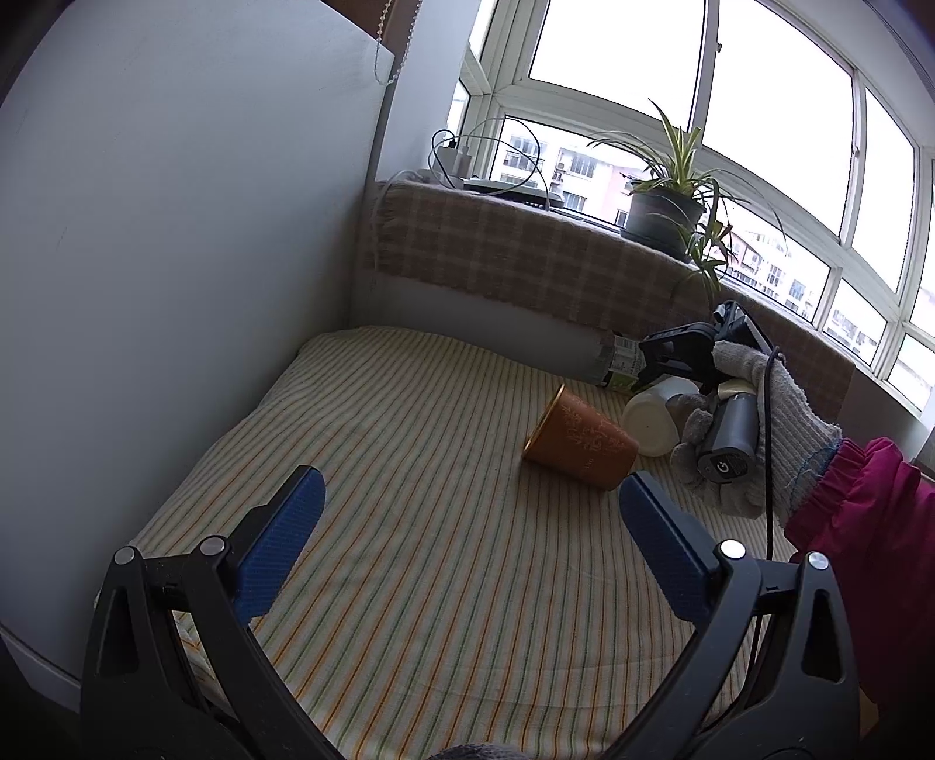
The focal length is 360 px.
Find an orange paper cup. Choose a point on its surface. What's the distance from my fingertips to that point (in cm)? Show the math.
Where the fingertips would meet: at (465, 466), depth ≈ 13.1 cm
Orange paper cup: at (579, 439), depth ≈ 26.9 cm
Forward = object depth − fingertip depth = 26.9 − 13.1 = 13.8 cm
Right of the fingertips ≈ 8.8 cm
Down from the fingertips ≈ 1.7 cm
Distance = √(forward² + right² + down²) = √(13.8² + 8.8² + 1.7²) = 16.5 cm
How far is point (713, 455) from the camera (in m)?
0.172
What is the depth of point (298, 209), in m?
0.330
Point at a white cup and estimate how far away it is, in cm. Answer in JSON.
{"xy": [649, 418], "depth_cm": 33.0}
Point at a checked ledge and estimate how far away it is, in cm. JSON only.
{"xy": [526, 258], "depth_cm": 46.7}
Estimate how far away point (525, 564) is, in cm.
21.2
